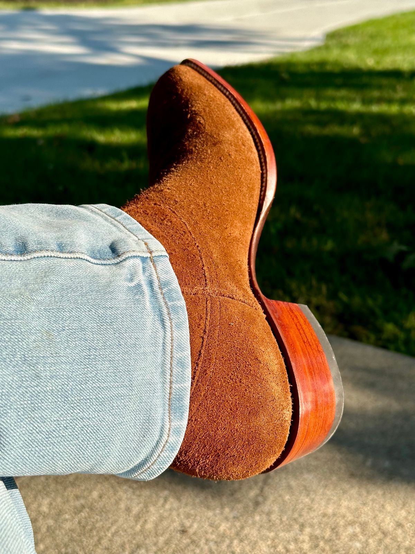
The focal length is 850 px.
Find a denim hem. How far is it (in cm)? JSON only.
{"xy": [177, 350], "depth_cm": 47.9}
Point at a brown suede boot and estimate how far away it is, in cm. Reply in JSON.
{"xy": [215, 270], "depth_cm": 55.9}
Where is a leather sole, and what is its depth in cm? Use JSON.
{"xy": [289, 316], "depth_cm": 58.9}
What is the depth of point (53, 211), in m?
0.506
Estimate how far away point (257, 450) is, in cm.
52.2
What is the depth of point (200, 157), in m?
0.668
